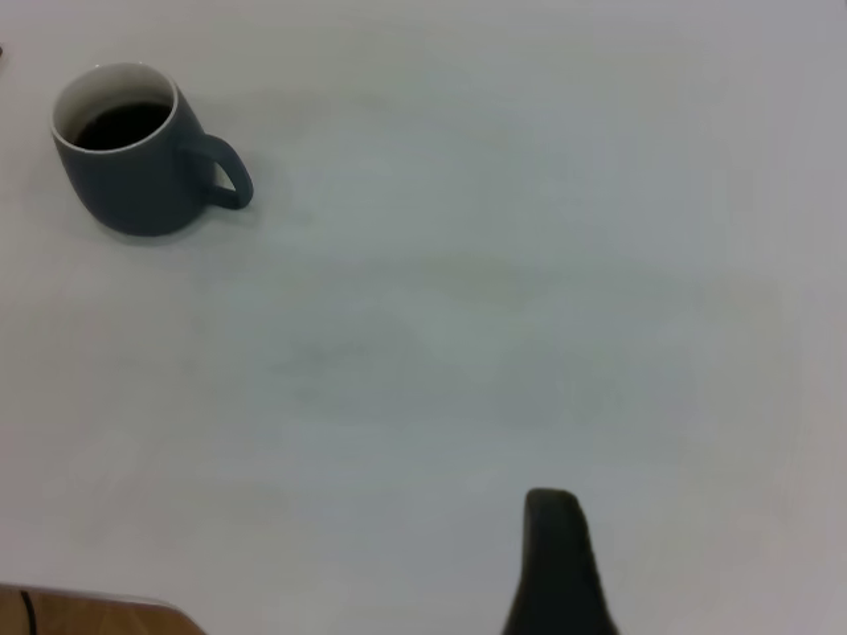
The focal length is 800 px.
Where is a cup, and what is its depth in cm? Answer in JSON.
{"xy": [133, 166], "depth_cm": 51.1}
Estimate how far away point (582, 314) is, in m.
0.55
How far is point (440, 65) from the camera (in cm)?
66.2
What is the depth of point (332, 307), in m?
0.55
